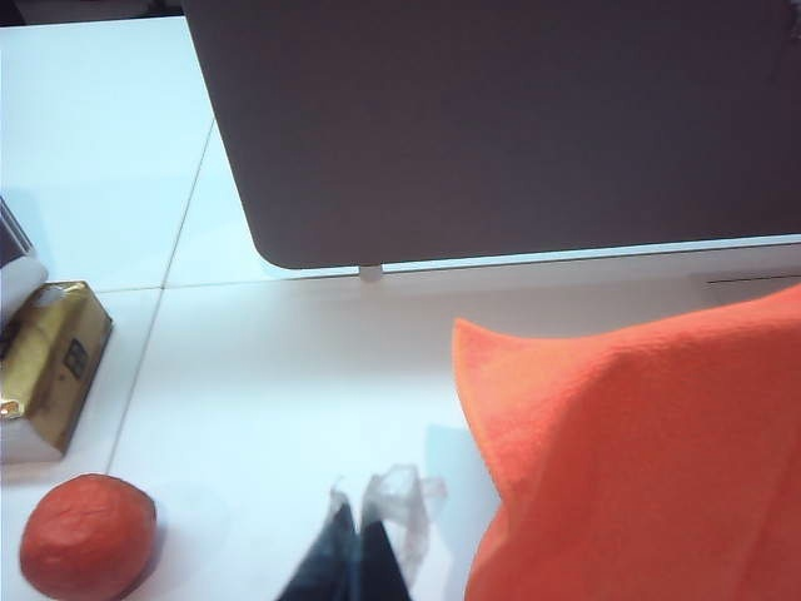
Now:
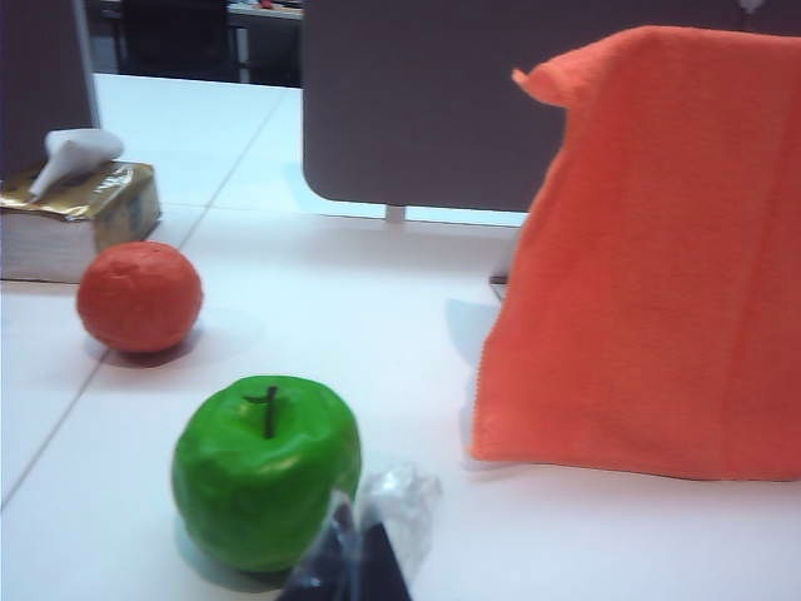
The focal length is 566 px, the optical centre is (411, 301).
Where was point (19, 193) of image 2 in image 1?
out of view
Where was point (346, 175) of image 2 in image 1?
[306, 245]
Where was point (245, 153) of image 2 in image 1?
[200, 171]
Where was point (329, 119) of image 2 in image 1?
[274, 196]
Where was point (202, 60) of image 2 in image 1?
out of view
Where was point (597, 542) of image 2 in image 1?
out of view
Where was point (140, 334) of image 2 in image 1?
[94, 596]
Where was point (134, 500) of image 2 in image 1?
out of view
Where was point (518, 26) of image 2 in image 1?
[488, 70]
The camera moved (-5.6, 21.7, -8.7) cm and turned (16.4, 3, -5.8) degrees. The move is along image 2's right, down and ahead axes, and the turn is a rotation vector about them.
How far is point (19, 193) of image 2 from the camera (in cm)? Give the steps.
In image 1: out of view, so can't triangulate
Estimated depth: about 42.9 cm
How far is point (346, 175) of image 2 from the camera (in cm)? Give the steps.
In image 1: (306, 245)
Lens distortion: small
Corrected for the turn = (306, 245) rotated by (-16.4, -3, 5.8) degrees = (272, 396)
Parallax in y = 396 - 175 = 221 px
Pixels from centre = 396 - 301 = 95 px
Depth = (focal length * move down - pixels from centre * move ahead) / parallax = (566 * 21.7 - 95 * (-8.7)) / 221 = (12282.2 - (-826.5)) / 221 = 13108.7 / 221 = 59.3 cm
